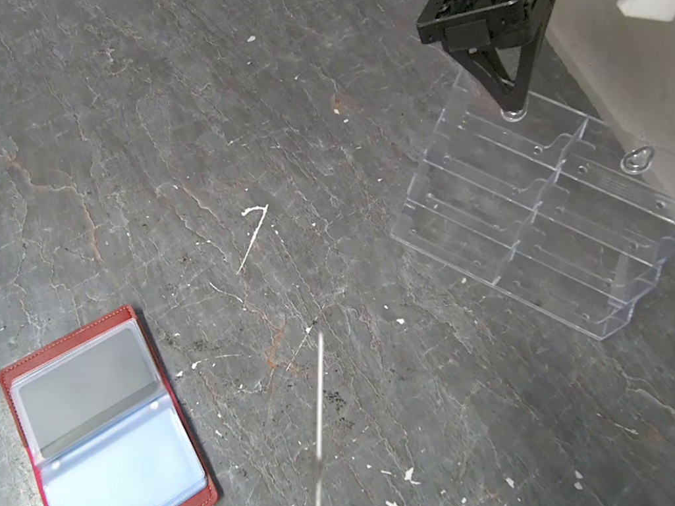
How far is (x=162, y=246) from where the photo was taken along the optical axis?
1.253 feet

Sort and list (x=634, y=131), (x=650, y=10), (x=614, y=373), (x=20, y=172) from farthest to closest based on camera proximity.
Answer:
1. (x=634, y=131)
2. (x=20, y=172)
3. (x=614, y=373)
4. (x=650, y=10)

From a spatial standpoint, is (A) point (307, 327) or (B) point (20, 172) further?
(B) point (20, 172)

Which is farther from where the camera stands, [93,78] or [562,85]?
[562,85]

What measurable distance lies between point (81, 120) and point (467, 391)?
42.5 cm

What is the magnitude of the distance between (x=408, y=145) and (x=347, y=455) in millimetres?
280

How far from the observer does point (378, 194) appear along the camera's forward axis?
16.74 inches

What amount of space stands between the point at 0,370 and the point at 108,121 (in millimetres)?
233

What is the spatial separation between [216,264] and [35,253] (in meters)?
0.153

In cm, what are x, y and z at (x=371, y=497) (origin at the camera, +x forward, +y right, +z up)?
(31.4, 2.4, -16.6)

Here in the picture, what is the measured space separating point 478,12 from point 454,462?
28.5cm

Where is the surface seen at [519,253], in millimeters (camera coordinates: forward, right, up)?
(413, 164, -2)

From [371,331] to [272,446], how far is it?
11.5cm

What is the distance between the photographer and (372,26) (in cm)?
52.1

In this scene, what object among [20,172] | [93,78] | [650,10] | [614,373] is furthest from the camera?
[93,78]

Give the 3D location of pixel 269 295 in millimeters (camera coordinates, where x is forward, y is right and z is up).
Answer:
(372, -58, -34)

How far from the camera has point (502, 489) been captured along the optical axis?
0.325 meters

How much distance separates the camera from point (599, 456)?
1.126ft

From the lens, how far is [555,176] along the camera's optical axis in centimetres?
45.4

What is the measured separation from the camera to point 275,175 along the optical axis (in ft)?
1.391

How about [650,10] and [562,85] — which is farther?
[562,85]

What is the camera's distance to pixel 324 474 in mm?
317

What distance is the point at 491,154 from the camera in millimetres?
458
